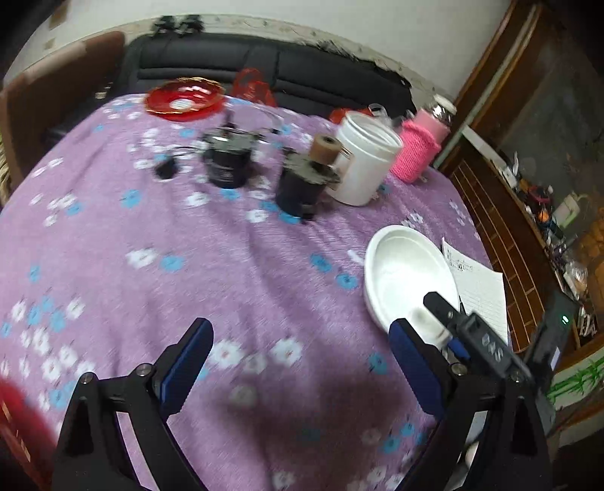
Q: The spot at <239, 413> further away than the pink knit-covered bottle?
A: no
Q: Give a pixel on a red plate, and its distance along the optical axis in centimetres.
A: <185, 99>, 36 cm
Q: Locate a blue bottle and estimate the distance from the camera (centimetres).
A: not in frame
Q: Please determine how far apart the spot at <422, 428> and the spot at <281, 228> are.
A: approximately 27 cm
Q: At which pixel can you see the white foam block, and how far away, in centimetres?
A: can't see any white foam block
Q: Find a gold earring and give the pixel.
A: not in view
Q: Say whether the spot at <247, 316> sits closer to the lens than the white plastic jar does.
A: yes
